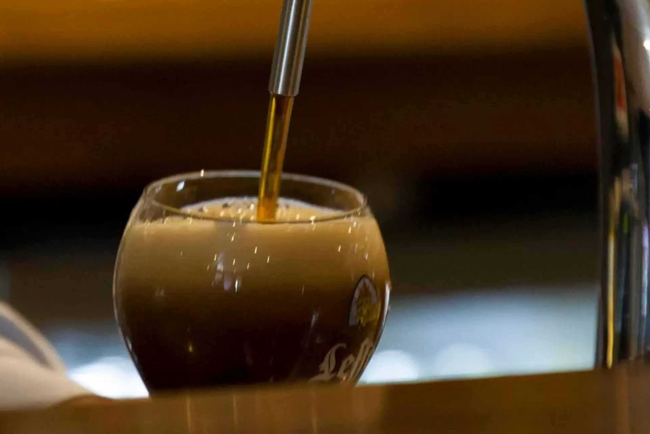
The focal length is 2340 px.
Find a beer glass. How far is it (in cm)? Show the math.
Location: (249, 282)
Opposite edges: (114, 284), (388, 280)
Apparent size = sqrt((388 - 114)^2 + (284 - 280)^2) = 274 px
True size: about 9.8 cm
Depth = focal length * true size / apparent size = 2340 * 9.8 / 274 = 83.7 cm
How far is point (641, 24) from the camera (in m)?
0.704
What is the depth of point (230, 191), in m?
0.892
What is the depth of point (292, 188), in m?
0.890
